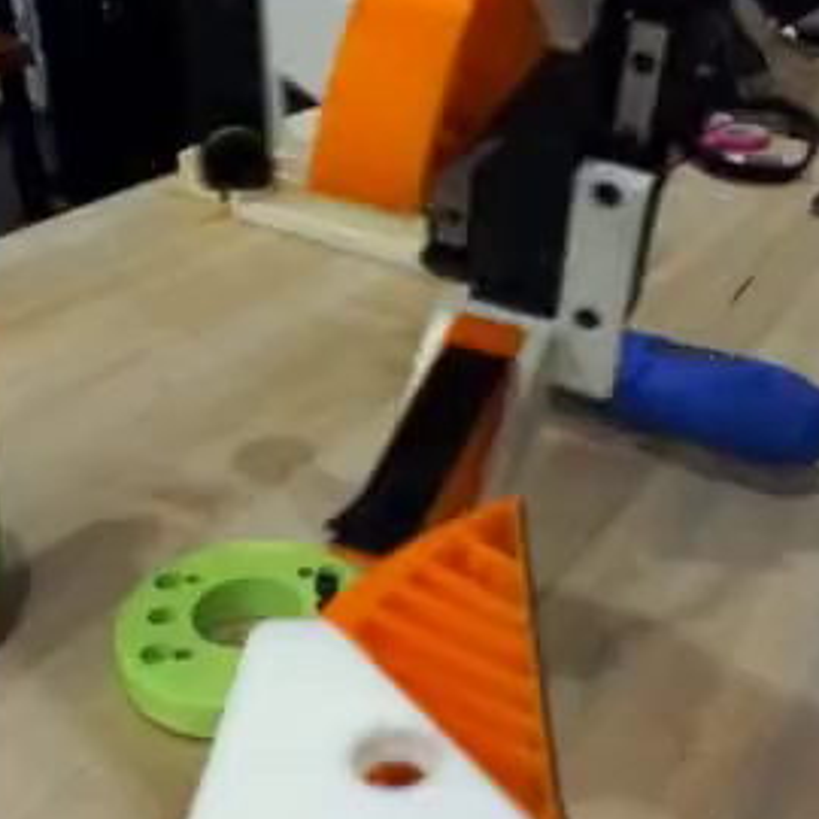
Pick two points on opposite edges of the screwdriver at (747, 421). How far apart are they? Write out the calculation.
Real size ≈ 4.6 cm
Endpoints: (738, 459), (762, 362)
Size in pixels = √((762 − 738)² + (459 − 362)²) = 100 px
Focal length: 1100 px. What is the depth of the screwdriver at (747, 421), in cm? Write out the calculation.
Depth = focal length × real size ÷ size in pixels = 1100 × 4.6 ÷ 100 = 50.6 cm
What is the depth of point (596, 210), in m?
0.28
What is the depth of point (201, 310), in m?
0.62
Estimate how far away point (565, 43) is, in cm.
22.9
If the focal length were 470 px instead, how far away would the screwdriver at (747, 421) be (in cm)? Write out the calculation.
Depth = focal length × real size ÷ size in pixels = 470 × 4.6 ÷ 100 = 21.6 cm
